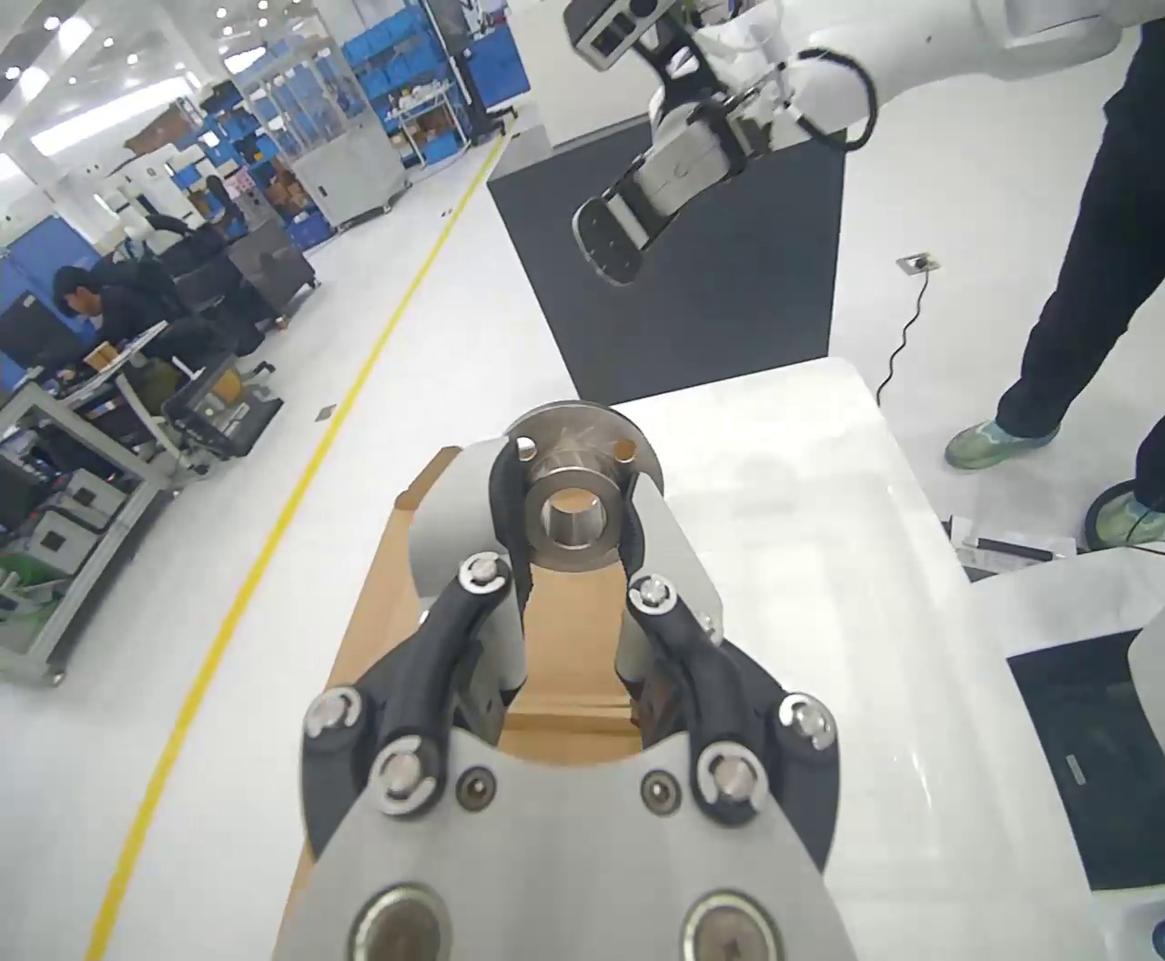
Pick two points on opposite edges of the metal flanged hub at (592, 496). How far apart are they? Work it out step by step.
Real span ≈ 5.0 cm
Endpoints: (574, 401), (606, 566)
Apparent span = √((606 − 574)² + (566 − 401)²) = 168 px
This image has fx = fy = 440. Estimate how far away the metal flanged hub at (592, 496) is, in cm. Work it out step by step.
Distance from the camera = focal length × real span ÷ apparent span = 440 × 5.0 ÷ 168 = 13.1 cm
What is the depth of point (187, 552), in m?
2.090
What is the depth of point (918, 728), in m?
0.330
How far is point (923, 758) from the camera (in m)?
0.318
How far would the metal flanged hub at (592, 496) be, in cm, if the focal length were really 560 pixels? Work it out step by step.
Distance from the camera = focal length × real span ÷ apparent span = 560 × 5.0 ÷ 168 = 16.7 cm
